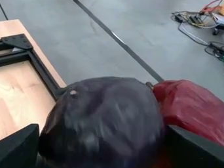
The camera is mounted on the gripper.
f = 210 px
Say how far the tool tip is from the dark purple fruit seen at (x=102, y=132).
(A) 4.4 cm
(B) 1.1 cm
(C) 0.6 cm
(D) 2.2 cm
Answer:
D
